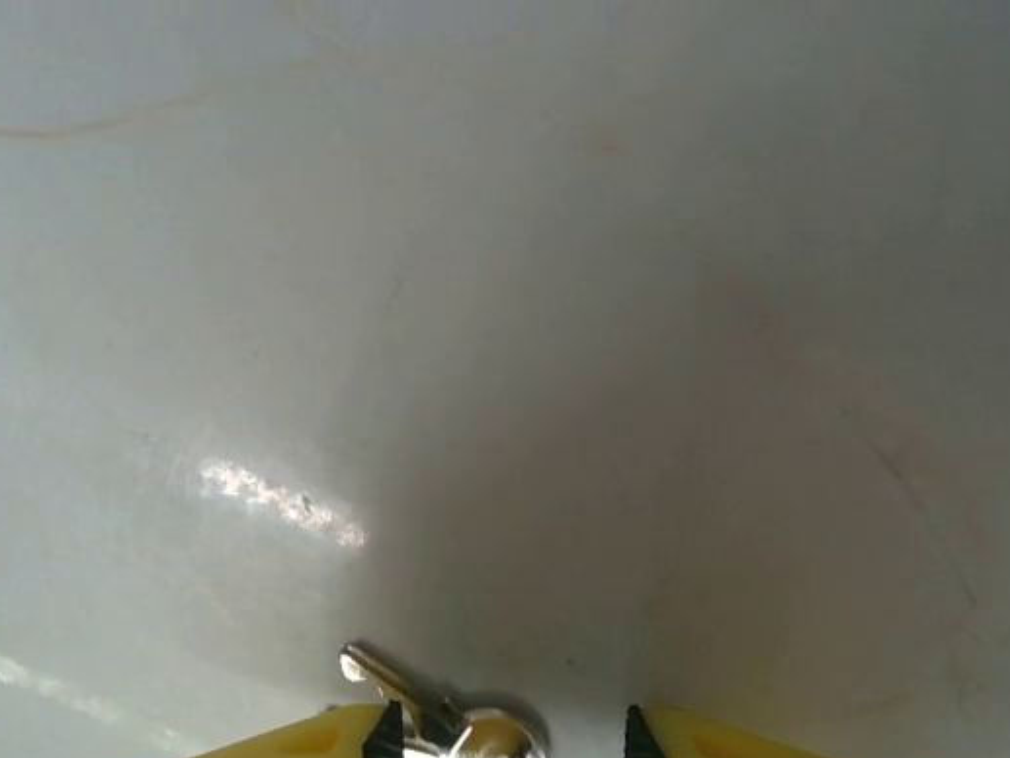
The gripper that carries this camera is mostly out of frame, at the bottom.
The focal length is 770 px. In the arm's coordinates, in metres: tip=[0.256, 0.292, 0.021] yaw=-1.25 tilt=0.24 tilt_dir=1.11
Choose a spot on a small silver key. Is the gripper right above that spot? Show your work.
Small silver key: at (450, 743)
Where the gripper would land: (520, 723)
Gap right in the image ≈ -0.010 m
Gap up in the image ≈ -0.004 m
Image right, in the arm's axes = (cos(yaw), sin(yaw)) = (cos(-1.25), sin(-1.25)) = (0.315, -0.949)
Image up, in the arm's axes = (-sin(yaw), cos(yaw)) = (0.949, 0.315)
Move = gap right * image right + gap up * image up = -0.010 * (0.315, -0.949) + (-0.004) * (0.949, 0.315) = (-0.007, 0.008) m
New position = tip + move = (0.256, 0.292) + (-0.007, 0.008) = (0.249, 0.300) m
Distance to move = sqrt((-0.007)^2 + 0.008^2) = 0.011 m
Lined up (within 0.02 m)? 0.011 < 0.02, so yes
